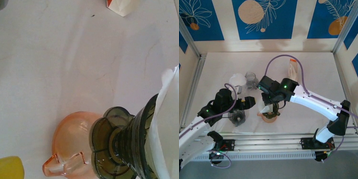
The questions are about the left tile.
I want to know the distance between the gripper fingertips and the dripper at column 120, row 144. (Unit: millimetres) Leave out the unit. 112
